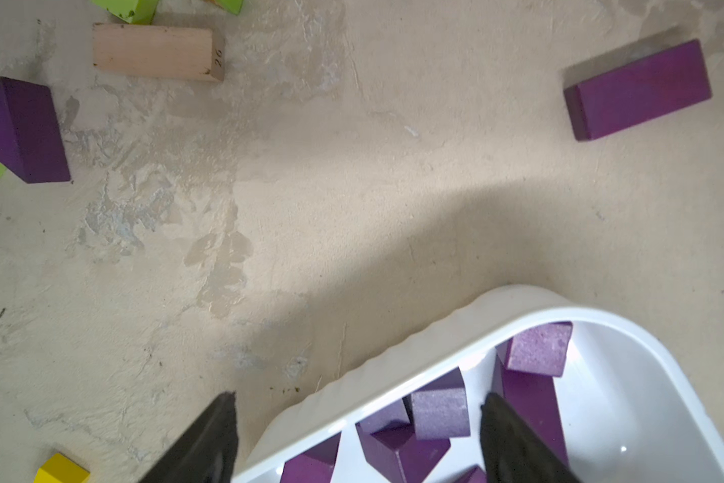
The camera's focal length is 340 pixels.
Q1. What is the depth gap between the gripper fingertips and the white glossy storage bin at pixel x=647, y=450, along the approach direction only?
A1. About 2.2in

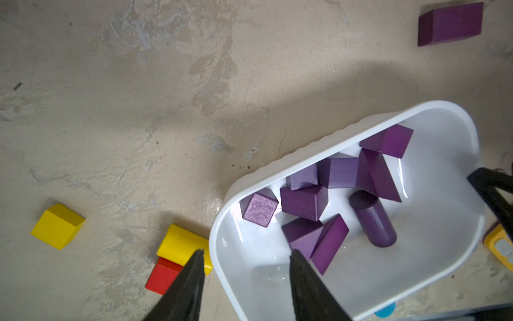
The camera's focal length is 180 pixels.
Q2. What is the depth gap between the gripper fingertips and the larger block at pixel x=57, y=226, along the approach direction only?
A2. About 2.5in

